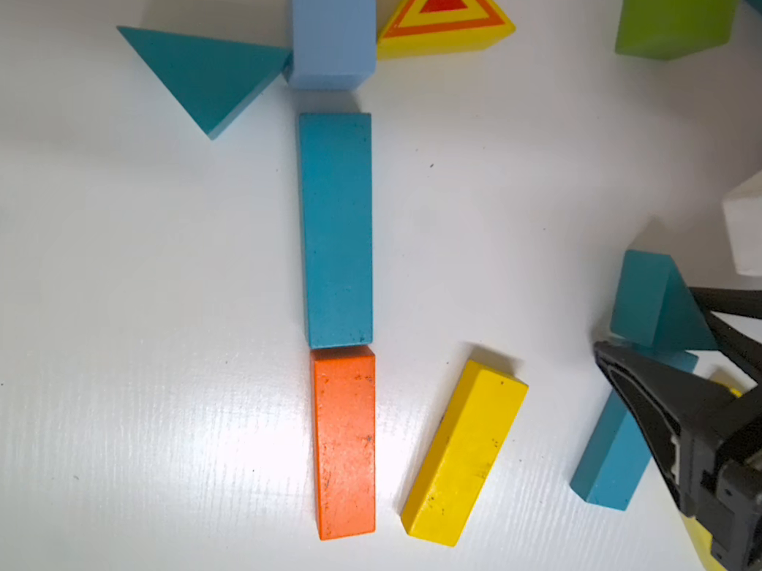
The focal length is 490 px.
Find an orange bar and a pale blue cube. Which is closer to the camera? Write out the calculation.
Orange bar: pixel (345, 441), depth ≈ 23.1 cm
Pale blue cube: pixel (333, 27), depth ≈ 17.0 cm
Comparison: 17.0 < 23.1
Closer to the camera: pale blue cube
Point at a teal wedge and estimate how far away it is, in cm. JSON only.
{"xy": [206, 72], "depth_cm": 16.7}
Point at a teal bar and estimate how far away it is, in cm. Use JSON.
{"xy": [336, 228], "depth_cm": 20.4}
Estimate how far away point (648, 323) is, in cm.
23.8
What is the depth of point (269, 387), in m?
0.232
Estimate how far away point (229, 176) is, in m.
0.204
